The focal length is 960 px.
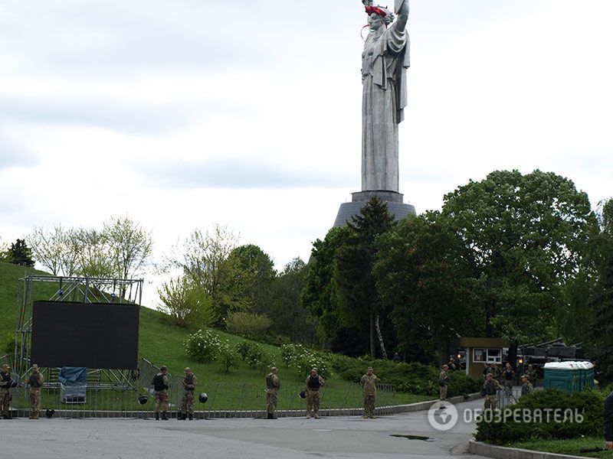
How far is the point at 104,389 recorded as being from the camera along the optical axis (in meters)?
33.8

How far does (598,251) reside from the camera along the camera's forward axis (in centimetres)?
4812

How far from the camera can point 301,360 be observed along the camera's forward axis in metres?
40.3

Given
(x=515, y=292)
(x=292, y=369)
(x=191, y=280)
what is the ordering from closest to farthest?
(x=292, y=369), (x=515, y=292), (x=191, y=280)

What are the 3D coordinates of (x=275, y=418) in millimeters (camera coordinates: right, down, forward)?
(-939, 5737, 29000)

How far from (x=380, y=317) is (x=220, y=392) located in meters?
31.4

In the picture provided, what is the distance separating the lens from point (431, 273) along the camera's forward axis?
55938mm

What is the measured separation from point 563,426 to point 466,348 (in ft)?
119

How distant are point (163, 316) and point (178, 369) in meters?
13.4

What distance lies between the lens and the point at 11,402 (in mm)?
29719

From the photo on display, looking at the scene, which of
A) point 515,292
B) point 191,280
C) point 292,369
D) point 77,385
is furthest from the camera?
point 191,280

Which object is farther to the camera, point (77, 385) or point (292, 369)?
point (292, 369)

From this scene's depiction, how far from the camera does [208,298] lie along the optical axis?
53562 mm

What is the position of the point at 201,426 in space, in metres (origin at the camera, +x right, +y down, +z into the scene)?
(-2.71, 5.07, 24.66)

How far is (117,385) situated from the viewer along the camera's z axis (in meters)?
32.7

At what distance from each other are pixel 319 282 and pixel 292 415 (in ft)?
158

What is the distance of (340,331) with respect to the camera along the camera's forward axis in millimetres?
70250

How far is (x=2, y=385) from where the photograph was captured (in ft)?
88.0

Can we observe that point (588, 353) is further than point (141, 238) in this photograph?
No

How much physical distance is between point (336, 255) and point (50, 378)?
35.2 meters

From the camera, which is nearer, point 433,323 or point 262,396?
point 262,396

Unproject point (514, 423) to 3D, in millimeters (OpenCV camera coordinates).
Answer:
(4276, 3992, 19703)

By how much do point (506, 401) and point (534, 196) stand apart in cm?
2173
